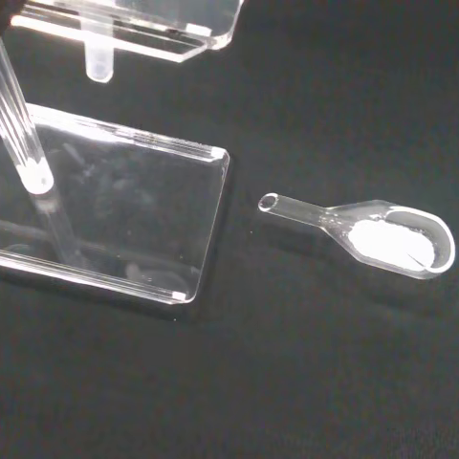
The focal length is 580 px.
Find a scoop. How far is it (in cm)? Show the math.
Location: (406, 241)
Opposite edges: (261, 199), (454, 254)
Apparent size = √((454 - 261)² + (254 - 199)²) = 201 px
Actual size ≈ 10.7 cm
Depth = focal length × actual size / apparent size = 580 × 10.7 / 201 = 30.9 cm
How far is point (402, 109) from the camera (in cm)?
36.7
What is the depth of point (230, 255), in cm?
31.8
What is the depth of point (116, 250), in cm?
31.4
